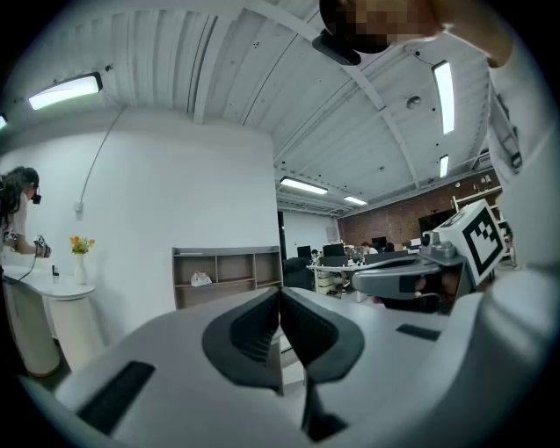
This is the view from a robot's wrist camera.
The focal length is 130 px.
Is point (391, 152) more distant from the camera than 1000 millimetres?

yes

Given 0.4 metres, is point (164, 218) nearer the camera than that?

no

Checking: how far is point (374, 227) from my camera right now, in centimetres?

440.2 centimetres

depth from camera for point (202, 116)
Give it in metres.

1.088 metres

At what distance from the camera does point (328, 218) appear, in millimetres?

4754 millimetres

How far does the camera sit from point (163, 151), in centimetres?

93.4 centimetres

